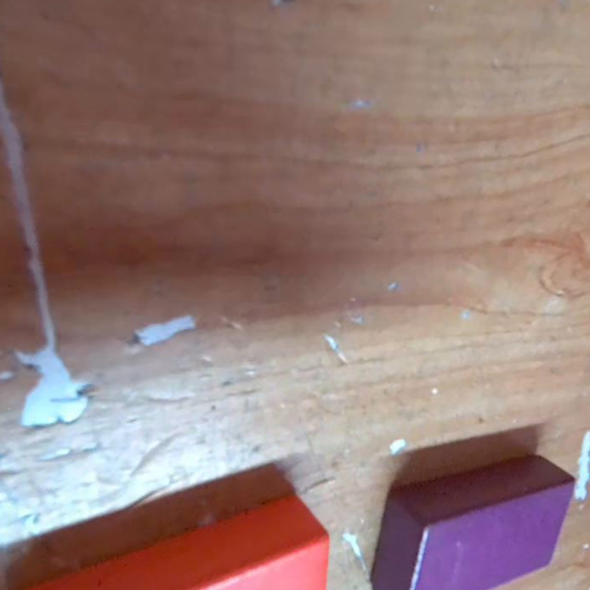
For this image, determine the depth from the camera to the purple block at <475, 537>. It's 0.146 m away.
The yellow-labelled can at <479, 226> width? I don't see a yellow-labelled can.
